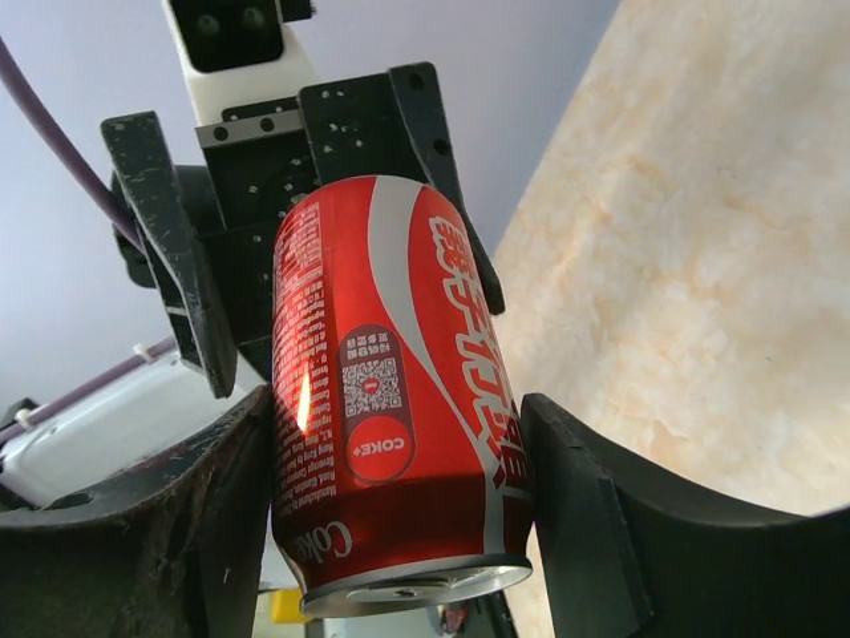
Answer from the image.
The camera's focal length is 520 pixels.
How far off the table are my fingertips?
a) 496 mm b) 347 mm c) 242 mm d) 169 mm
c
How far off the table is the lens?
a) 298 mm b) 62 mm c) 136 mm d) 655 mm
a
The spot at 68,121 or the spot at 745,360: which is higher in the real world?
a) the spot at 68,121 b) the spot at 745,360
a
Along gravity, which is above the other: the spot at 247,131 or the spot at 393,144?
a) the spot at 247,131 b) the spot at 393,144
a
